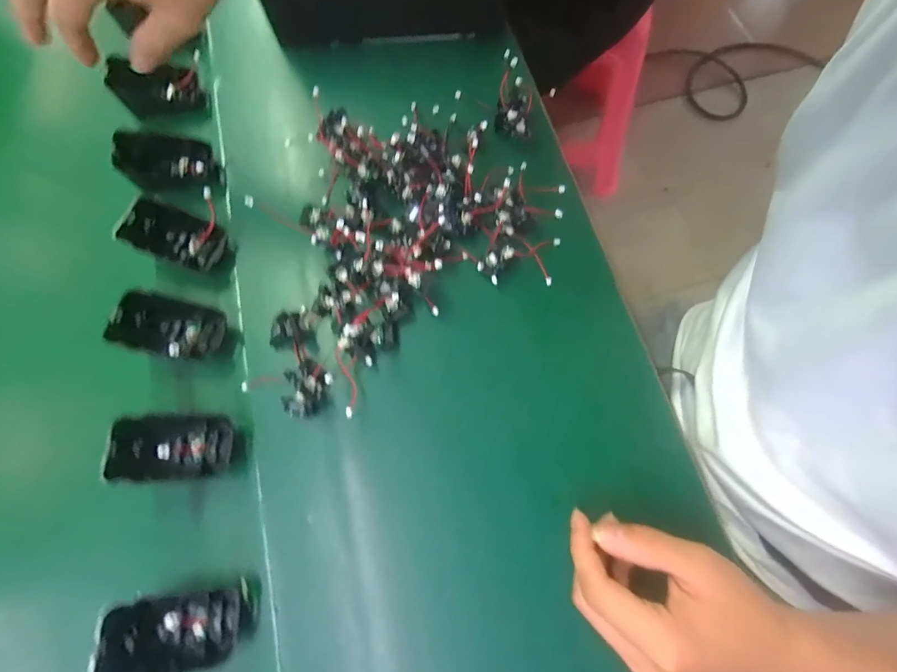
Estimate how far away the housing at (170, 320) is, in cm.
32.6
